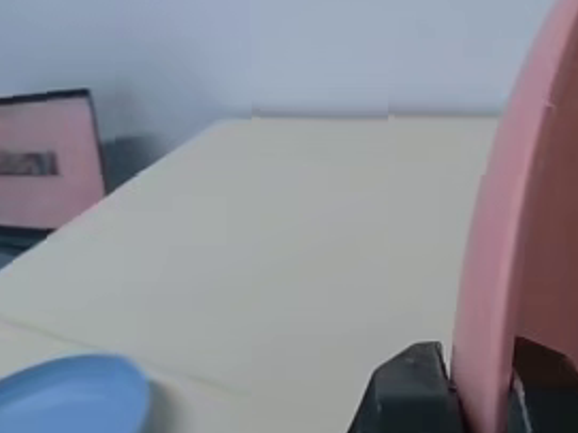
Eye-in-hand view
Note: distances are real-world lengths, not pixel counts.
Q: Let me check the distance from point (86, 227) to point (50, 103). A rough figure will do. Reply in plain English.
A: Approximately 332 mm.
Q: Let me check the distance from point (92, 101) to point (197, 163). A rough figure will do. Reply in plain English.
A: Approximately 259 mm.
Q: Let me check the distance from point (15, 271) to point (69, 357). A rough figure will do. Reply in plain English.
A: Approximately 251 mm.
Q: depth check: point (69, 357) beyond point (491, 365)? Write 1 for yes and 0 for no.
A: 1
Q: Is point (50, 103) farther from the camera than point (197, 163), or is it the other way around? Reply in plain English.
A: Point (50, 103), I'd say.
